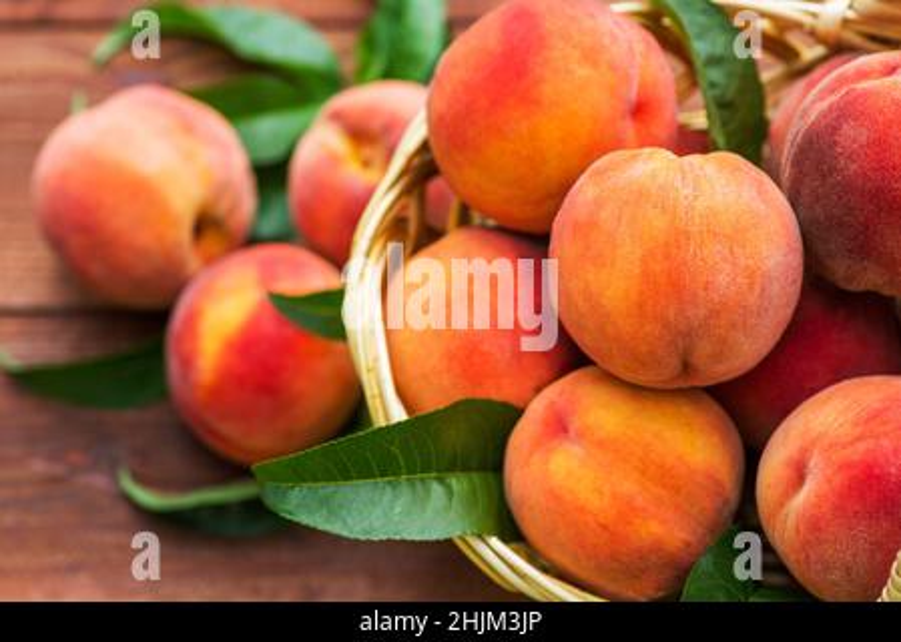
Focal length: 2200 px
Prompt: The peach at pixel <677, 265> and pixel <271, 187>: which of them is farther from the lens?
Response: The more distant is pixel <271, 187>.

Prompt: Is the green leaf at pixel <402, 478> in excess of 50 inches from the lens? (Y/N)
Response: N

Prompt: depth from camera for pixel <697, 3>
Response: It's roughly 29 inches from the lens.

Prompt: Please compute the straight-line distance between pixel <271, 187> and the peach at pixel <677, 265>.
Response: I'd say 12 inches.

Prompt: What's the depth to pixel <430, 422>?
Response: Close to 27 inches.

